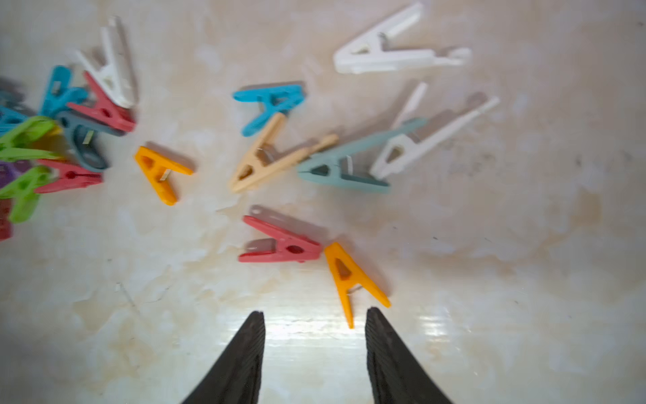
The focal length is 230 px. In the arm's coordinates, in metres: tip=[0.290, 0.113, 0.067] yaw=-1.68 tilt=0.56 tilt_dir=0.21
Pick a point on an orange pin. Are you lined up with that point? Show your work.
Orange pin: pixel (349, 279)
Spot straight below the gripper: (333, 286)
Error right in the picture ≈ 0.010 m
Error up in the picture ≈ 0.004 m
Picture right, in the arm's axes = (cos(yaw), sin(yaw)) = (cos(-1.68), sin(-1.68)) = (-0.109, -0.994)
Picture up, in the arm's axes = (-sin(yaw), cos(yaw)) = (0.994, -0.109)
Move = error right · picture right + error up · picture up = 0.010 · (-0.109, -0.994) + 0.004 · (0.994, -0.109) = (0.003, -0.010) m
Target = tip + move = (0.290, 0.113) + (0.003, -0.010) = (0.293, 0.103) m
Length of the move = √(0.003² + (-0.010)²) = 0.010 m
Lined up (within 0.02 m)? 0.010 < 0.02, so yes
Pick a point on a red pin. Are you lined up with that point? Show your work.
Red pin: pixel (283, 246)
Spot straight below the gripper: (333, 286)
Error right in the picture ≈ -0.034 m
Error up in the picture ≈ 0.023 m
Picture right, in the arm's axes = (cos(yaw), sin(yaw)) = (cos(-1.68), sin(-1.68)) = (-0.109, -0.994)
Picture up, in the arm's axes = (-sin(yaw), cos(yaw)) = (0.994, -0.109)
Move = error right · picture right + error up · picture up = -0.034 · (-0.109, -0.994) + 0.023 · (0.994, -0.109) = (0.027, 0.031) m
Target = tip + move = (0.290, 0.113) + (0.027, 0.031) = (0.317, 0.144) m
Length of the move = √(0.027² + 0.031²) = 0.041 m
Lined up (within 0.02 m)? 0.041 ≥ 0.02, so no
